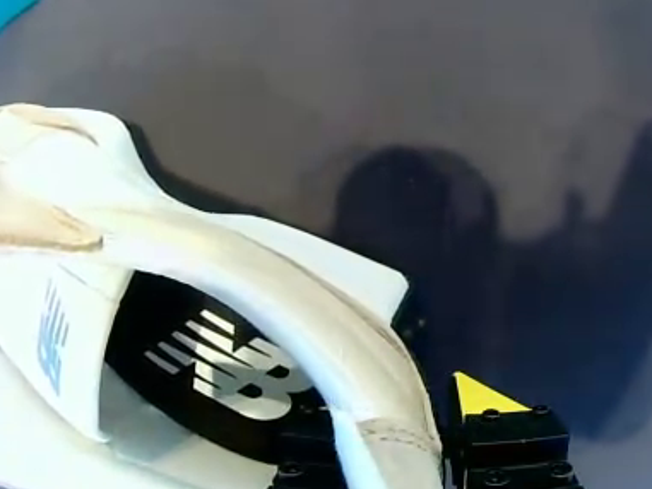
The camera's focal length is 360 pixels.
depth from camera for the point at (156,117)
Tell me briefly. 162 mm, roughly.
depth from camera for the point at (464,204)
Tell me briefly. 143 mm, roughly.
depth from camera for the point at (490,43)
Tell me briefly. 136 mm, roughly.
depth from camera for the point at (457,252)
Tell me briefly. 145 mm, roughly.
